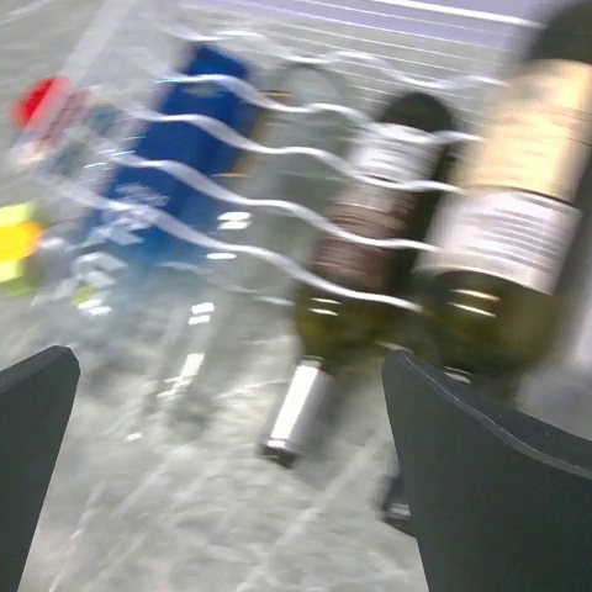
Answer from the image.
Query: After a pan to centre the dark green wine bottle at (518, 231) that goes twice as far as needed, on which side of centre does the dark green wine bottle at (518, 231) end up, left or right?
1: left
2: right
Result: 1: left
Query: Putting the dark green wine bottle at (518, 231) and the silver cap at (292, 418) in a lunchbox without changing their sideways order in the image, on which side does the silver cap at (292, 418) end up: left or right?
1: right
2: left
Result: 2: left
